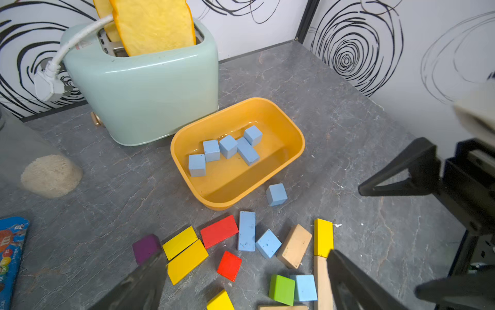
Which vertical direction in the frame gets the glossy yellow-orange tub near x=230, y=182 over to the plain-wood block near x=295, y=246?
down
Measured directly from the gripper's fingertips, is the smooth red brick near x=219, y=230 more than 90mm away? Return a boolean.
True
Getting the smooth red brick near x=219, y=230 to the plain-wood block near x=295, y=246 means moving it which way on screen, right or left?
right
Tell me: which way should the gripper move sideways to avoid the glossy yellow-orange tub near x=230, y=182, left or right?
right
